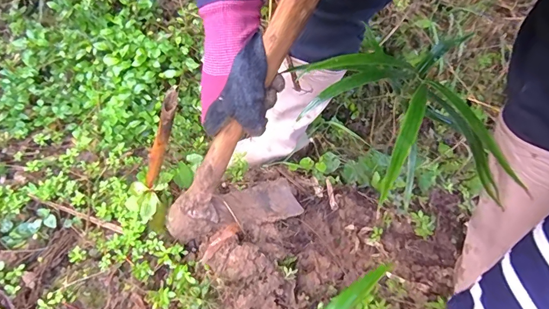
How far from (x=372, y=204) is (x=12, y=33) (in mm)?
1020

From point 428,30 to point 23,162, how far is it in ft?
2.977

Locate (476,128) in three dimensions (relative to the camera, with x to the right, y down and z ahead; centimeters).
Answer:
(19.3, -2.6, 38.3)

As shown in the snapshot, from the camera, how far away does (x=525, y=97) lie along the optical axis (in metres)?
0.329

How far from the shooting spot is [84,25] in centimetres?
89.0

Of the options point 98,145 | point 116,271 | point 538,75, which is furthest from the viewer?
point 98,145

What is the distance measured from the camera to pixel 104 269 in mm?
487

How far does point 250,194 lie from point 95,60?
1.822ft

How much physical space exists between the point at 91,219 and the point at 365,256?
399 mm

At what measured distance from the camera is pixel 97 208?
0.555 metres

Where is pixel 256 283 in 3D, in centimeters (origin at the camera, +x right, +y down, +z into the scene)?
(-2.3, 15.2, 47.3)

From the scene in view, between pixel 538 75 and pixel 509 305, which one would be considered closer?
pixel 509 305

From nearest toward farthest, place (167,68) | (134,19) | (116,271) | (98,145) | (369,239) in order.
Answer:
1. (116,271)
2. (369,239)
3. (98,145)
4. (167,68)
5. (134,19)

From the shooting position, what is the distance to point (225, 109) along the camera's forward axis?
0.385m

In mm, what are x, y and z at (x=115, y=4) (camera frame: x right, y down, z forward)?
(-401, -378, 927)

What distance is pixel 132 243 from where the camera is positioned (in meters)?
0.517

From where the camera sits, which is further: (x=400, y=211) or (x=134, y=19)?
(x=134, y=19)

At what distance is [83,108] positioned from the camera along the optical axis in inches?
32.58

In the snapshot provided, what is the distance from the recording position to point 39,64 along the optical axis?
87.1 cm

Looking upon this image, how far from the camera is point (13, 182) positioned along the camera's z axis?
2.006 feet

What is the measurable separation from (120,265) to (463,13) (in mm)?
936

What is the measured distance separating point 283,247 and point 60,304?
10.97 inches
